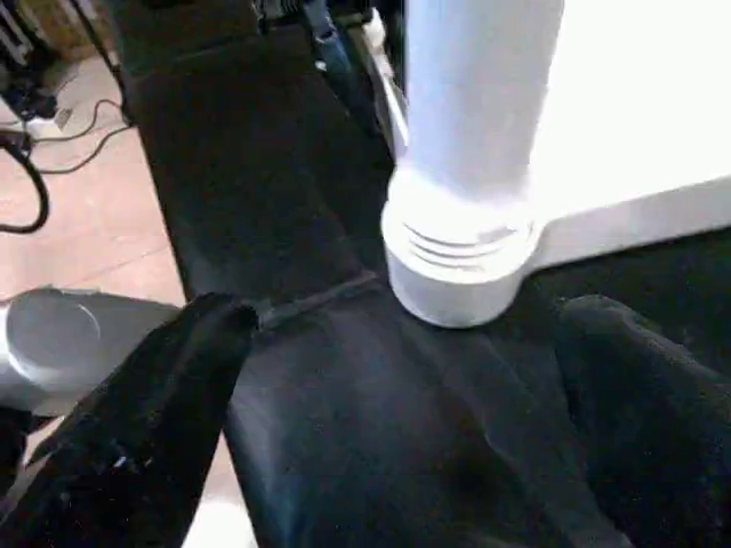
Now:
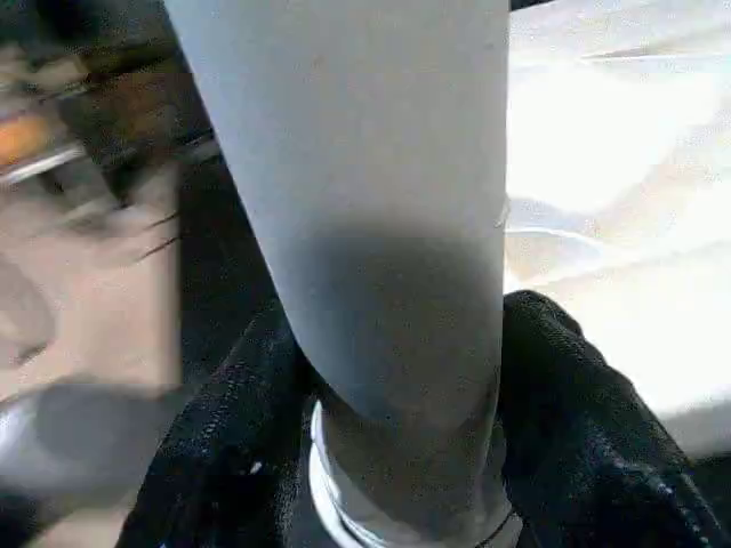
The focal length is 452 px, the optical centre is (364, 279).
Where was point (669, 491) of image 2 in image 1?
on the gripper
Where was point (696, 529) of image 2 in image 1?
on the gripper
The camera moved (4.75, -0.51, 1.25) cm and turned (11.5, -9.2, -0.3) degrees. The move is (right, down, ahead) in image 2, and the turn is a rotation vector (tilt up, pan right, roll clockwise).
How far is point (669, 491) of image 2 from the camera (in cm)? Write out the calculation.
Same point in image 1: it moves with the camera, so can't triangulate
Estimated depth ≈ 5.6 cm
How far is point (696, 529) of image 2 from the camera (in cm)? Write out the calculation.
Same point in image 1: it moves with the camera, so can't triangulate
Estimated depth ≈ 5.3 cm
